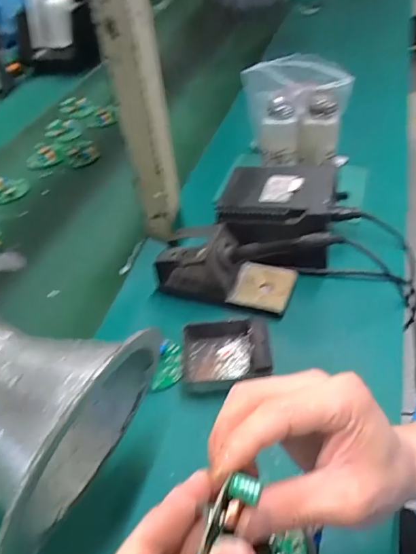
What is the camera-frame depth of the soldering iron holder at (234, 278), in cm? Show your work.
Opposite edges: (157, 256), (295, 284)
Physical size parallel to the image plane ≈ 17.1 cm
Size in the image = sqrt((295 - 157)^2 + (284 - 256)^2) = 141 px
Focal length ≈ 450 px
Distance from the camera = focal length * physical size / size in the image = 450 * 17.1 / 141 = 54.6 cm
